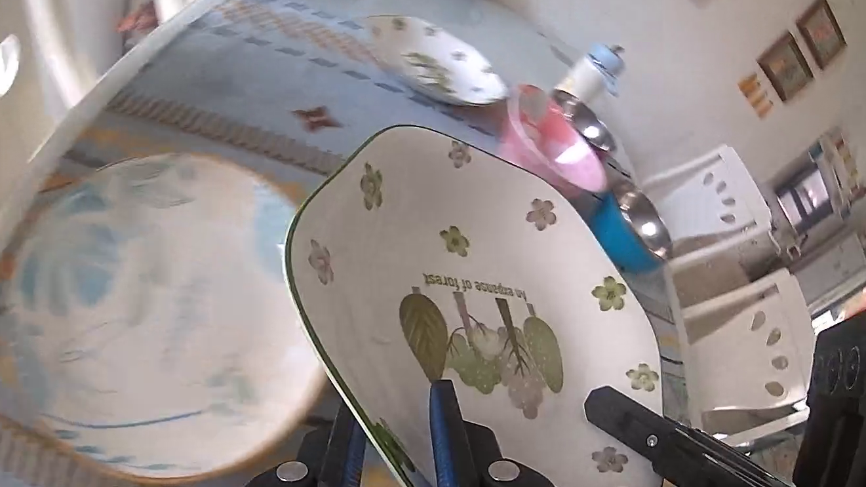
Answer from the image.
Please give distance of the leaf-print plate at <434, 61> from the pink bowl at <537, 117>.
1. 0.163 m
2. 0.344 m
1
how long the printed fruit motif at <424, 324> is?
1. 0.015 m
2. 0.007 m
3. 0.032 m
3
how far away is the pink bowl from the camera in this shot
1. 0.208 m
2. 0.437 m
2
